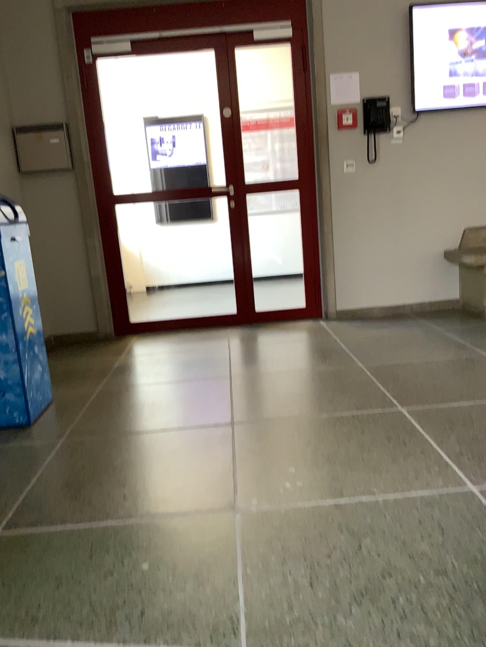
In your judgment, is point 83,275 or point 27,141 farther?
point 83,275

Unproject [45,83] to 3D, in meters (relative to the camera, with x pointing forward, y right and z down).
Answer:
(3.92, -1.42, -1.69)

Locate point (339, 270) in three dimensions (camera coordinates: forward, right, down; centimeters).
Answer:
(423, 76, -36)

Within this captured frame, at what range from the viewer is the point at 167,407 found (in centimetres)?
255

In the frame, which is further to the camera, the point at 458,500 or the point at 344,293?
the point at 344,293

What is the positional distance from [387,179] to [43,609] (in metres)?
3.67

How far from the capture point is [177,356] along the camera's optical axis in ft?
11.4

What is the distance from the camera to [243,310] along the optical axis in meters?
4.26

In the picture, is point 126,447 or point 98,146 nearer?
point 126,447

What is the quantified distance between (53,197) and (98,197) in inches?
13.1

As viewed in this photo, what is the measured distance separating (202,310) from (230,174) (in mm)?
1098

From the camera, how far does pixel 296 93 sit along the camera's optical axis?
3965mm

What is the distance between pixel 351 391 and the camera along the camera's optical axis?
8.44 feet

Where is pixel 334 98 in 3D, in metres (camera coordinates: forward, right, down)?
(3.99, 0.68, -1.61)

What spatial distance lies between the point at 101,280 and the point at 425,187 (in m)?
2.58

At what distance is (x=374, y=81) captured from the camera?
3.97m

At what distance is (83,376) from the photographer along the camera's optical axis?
3189mm

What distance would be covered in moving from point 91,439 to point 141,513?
66 centimetres

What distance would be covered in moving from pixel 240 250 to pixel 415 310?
1.40m

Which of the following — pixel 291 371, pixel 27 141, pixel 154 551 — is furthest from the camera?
pixel 27 141

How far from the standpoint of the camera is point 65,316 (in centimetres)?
425

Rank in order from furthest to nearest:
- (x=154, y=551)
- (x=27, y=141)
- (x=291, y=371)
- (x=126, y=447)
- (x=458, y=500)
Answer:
(x=27, y=141) > (x=291, y=371) > (x=126, y=447) > (x=458, y=500) > (x=154, y=551)

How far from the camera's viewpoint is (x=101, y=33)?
12.8ft
